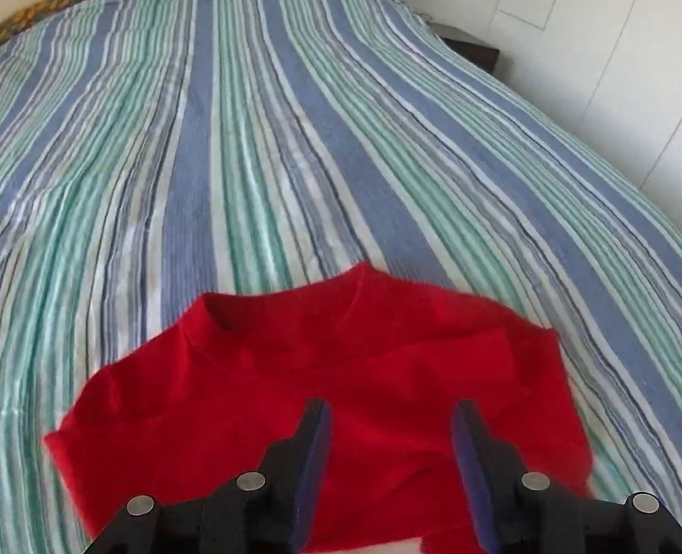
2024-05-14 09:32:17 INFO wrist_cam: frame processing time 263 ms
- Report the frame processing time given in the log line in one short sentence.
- The frame processing time was 263 ms.
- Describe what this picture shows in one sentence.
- A red garment lies on a bed with a blue, green and white striped cover, with the dark fingers of a gripper in front of it.
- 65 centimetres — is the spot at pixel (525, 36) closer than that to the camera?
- No
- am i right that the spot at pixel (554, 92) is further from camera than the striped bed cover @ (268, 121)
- Yes
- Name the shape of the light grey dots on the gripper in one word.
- Round
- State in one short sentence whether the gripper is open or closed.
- The gripper is open.
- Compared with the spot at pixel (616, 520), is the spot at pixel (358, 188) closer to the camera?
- No
